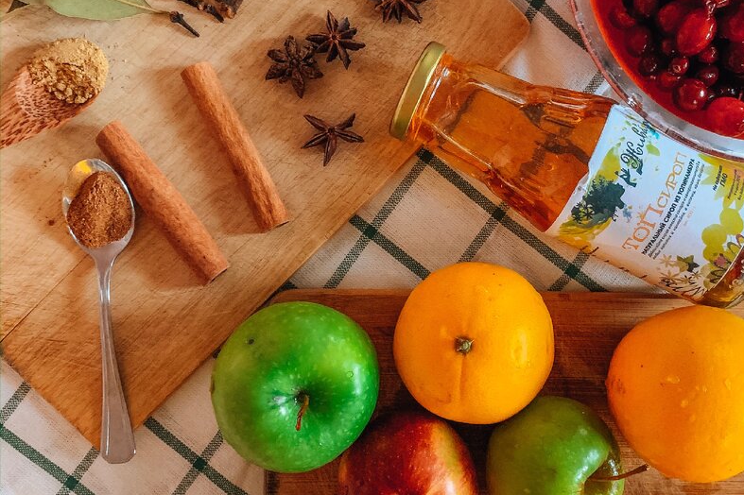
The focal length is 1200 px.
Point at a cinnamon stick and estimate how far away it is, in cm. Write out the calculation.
Pixel: (236, 145)
Edges: (194, 63), (278, 226)
Size in pixels = √((278 − 194)² + (226 − 63)²) = 183 px
Physical size ≈ 8.8 cm
Distance = focal length × physical size / size in pixels = 1200 × 8.8 / 183 = 57.7 cm
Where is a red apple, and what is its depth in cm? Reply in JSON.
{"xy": [407, 486], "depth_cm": 52.2}
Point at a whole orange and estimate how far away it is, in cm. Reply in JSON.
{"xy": [697, 392], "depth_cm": 51.0}
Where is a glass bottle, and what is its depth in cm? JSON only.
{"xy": [601, 179], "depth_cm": 52.9}
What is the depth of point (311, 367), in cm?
50.9
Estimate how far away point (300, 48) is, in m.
0.581
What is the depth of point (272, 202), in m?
0.574
